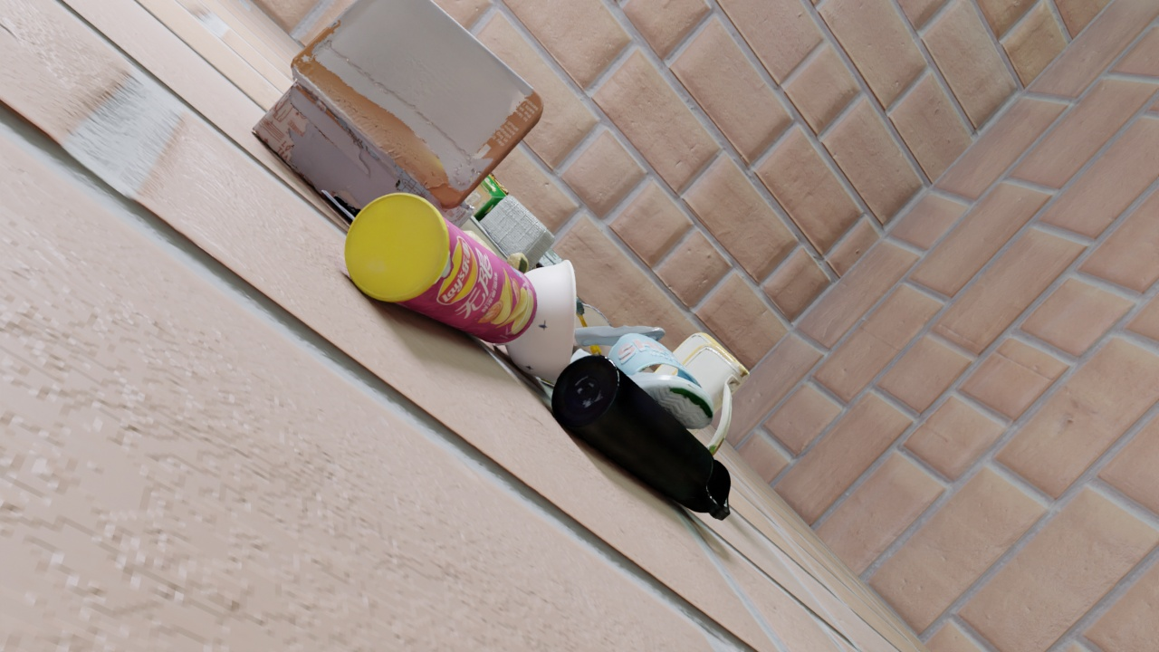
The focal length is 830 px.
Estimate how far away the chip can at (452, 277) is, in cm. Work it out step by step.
Edges: (348, 230), (537, 301)
True size across the view ≈ 15.3 cm
Size in pixels = √((537 − 348)² + (301 − 230)²) = 202 px
Depth = focal length × true size ÷ size in pixels = 830 × 15.3 ÷ 202 = 62.9 cm
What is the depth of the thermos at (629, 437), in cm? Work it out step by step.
Edges: (560, 373), (729, 514)
True size across the view ≈ 20.6 cm
Size in pixels = √((729 − 560)² + (514 − 373)²) = 220 px
Depth = focal length × true size ÷ size in pixels = 830 × 20.6 ÷ 220 = 77.7 cm
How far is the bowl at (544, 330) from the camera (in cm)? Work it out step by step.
Edges: (568, 260), (533, 376)
True size across the view ≈ 11.2 cm
Size in pixels = √((568 − 533)² + (376 − 260)²) = 121 px
Depth = focal length × true size ÷ size in pixels = 830 × 11.2 ÷ 121 = 76.8 cm
